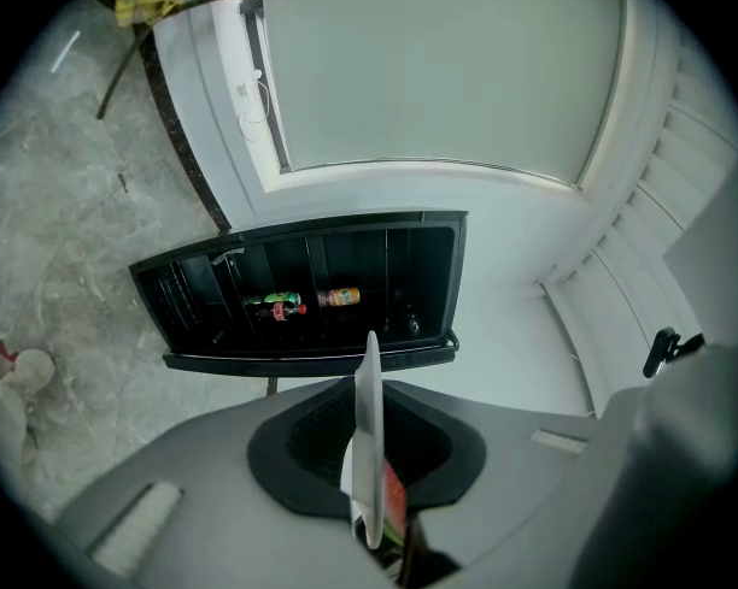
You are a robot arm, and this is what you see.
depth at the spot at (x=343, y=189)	75 cm.
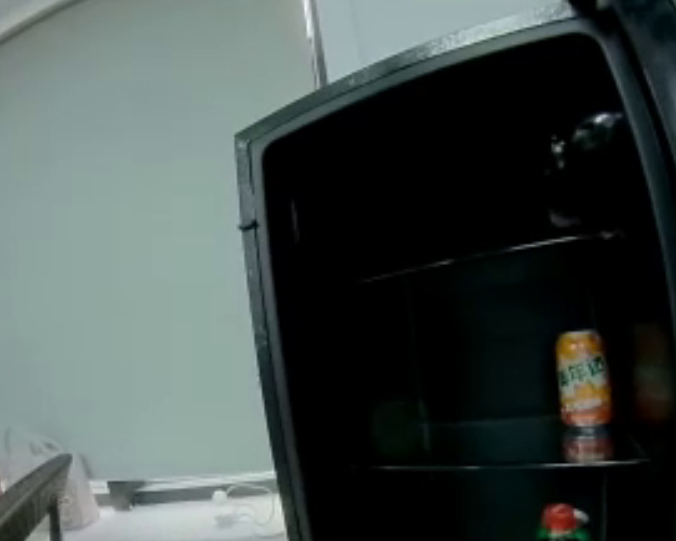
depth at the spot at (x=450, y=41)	30 cm.
